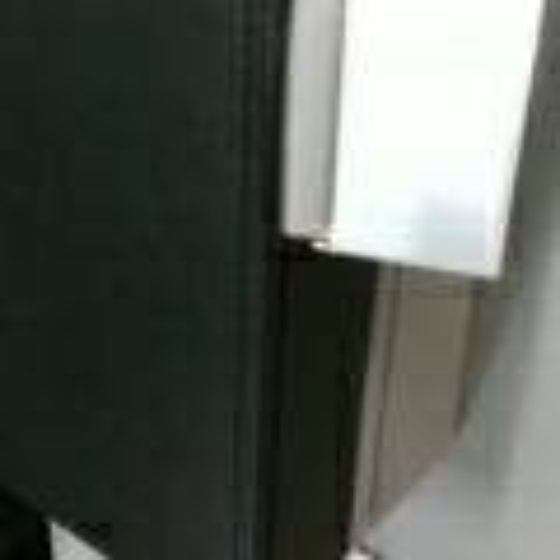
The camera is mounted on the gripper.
The camera's distance to pixel 249,282 comes out to 14 centimeters.
Behind pixel 170,142, at a greater camera distance, sits pixel 417,394, by 8 centimeters.
In this image, the depth of pixel 427,427 is roughly 23 centimeters.
